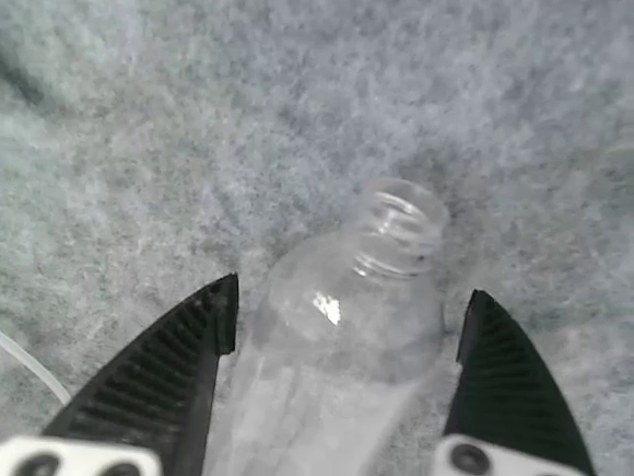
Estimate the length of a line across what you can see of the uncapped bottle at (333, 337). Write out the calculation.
Physical span ≈ 5.1 cm
Edges: (258, 310), (428, 372)
Span in the image = √((428 − 258)² + (372 − 310)²) = 181 px
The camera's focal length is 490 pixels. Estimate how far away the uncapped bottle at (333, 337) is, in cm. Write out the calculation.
Distance from the camera = focal length × physical span / span in the image = 490 × 5.1 / 181 = 13.8 cm
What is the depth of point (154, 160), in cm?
12.1
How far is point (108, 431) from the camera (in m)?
0.080
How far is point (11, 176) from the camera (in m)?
0.127
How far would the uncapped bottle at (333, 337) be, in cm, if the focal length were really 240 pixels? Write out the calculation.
Distance from the camera = focal length × physical span / span in the image = 240 × 5.1 / 181 = 6.8 cm
